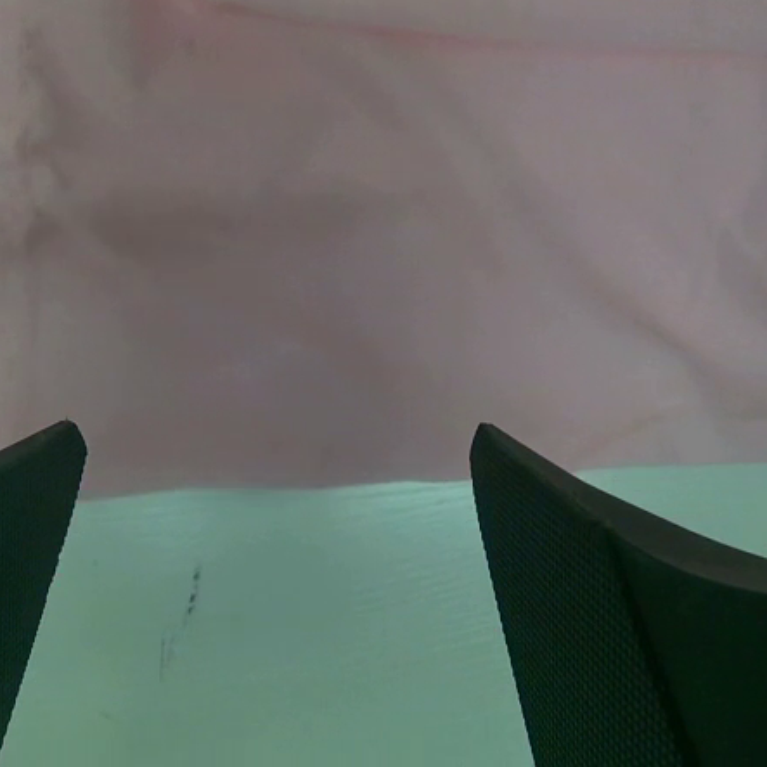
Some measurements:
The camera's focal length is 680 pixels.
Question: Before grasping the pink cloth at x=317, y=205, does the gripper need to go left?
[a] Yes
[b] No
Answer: b

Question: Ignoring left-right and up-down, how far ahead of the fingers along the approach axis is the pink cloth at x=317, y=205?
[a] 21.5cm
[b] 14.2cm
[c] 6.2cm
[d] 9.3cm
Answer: d

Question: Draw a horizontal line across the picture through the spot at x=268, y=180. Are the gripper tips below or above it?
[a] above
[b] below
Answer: b

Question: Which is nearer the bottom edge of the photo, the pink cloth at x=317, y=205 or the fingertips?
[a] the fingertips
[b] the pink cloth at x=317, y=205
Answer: a

